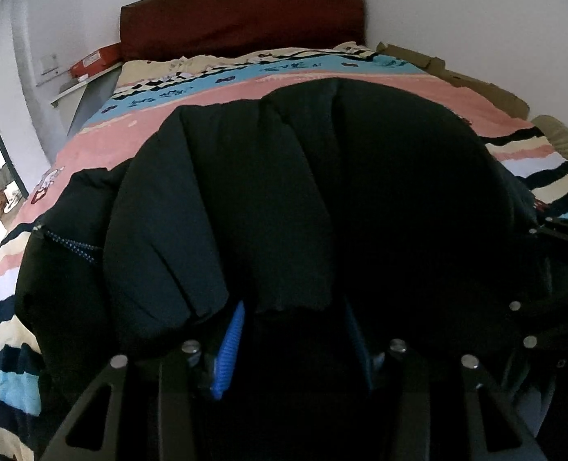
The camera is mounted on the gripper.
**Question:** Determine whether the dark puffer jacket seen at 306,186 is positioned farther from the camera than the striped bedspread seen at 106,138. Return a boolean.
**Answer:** false

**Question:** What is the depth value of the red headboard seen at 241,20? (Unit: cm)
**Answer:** 100.9 centimeters

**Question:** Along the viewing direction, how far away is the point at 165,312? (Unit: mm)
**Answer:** 96 millimeters

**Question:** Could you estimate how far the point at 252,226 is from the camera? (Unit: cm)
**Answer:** 11.8 centimeters

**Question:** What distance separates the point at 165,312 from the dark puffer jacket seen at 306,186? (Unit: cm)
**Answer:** 8.7 centimeters

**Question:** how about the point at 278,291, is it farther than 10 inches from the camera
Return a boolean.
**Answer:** false

